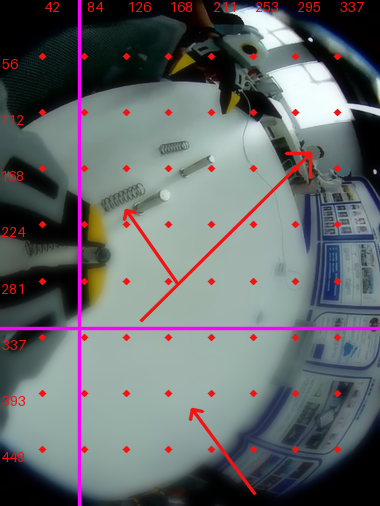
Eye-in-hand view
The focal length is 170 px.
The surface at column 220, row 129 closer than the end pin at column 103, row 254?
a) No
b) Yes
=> a)
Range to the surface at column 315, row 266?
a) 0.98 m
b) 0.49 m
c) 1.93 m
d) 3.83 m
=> c)
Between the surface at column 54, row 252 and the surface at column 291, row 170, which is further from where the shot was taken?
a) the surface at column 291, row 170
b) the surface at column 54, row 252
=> a)
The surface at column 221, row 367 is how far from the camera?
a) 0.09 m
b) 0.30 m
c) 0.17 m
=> b)
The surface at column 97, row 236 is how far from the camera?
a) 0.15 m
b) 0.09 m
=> b)
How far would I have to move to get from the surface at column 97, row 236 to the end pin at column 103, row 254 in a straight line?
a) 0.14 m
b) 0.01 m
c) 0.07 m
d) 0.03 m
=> d)
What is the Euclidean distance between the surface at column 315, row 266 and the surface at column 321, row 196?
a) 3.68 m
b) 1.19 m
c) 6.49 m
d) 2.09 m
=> d)
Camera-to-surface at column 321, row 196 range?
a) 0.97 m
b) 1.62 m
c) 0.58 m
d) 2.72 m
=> d)
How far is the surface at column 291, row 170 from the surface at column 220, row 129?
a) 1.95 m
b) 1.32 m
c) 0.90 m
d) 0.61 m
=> a)
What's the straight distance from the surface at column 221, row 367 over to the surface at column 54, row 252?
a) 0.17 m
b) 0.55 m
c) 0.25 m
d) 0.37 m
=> d)
